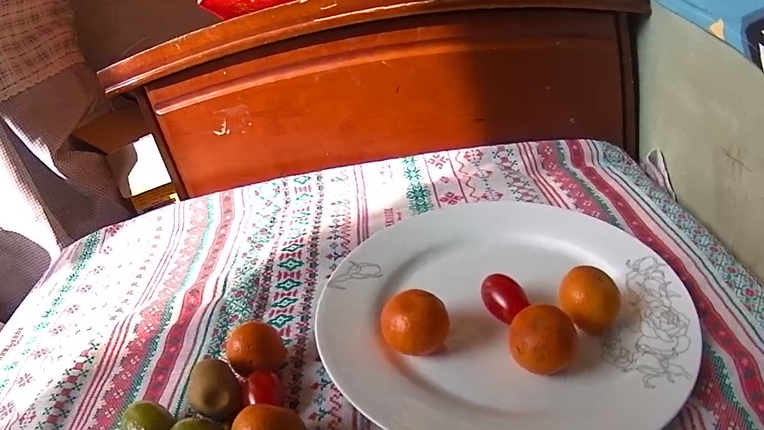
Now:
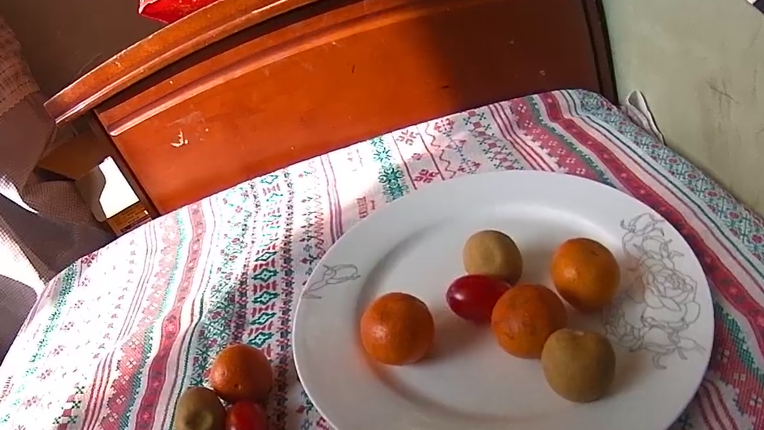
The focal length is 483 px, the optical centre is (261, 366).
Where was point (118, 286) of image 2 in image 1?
[140, 258]
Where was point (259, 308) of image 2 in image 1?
[281, 293]
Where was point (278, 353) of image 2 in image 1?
[296, 334]
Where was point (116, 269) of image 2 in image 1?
[140, 242]
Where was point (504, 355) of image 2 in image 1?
[510, 359]
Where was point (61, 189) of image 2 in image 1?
[92, 160]
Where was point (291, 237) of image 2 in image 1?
[319, 234]
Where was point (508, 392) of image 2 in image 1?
[510, 391]
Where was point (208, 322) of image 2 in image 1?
[231, 300]
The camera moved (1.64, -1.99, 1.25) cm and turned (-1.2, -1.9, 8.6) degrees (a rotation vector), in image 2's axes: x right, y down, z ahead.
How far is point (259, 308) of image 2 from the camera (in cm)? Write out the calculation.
Match in image 1: (281, 293)
Lens distortion: small
Without the rotation = (281, 293) rotated by (1.2, 1.9, -8.6) degrees = (285, 279)
Parallax in y = 279 − 308 = -29 px
Pixels from centre = 279 − 366 = -87 px
Depth = (focal length × move down − pixels from centre × move ahead) ÷ parallax = (483 × (-1.99) − (-87) × 1.25) ÷ (-29) = (-961.17 − (-108.75)) ÷ (-29) = -852.42 ÷ (-29) = 29.4 cm
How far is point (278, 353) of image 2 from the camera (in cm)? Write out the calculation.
Match in image 1: (296, 334)
Lens distortion: small
Without the rotation = (296, 334) rotated by (1.2, 1.9, -8.6) degrees = (306, 318)
Parallax in y = 318 − 353 = -35 px
Pixels from centre = 318 − 366 = -48 px
Depth = (focal length × move down − pixels from centre × move ahead) ÷ parallax = (483 × (-1.99) − (-48) × 1.25) ÷ (-35) = (-961.17 − (-60)) ÷ (-35) = -901.17 ÷ (-35) = 25.7 cm
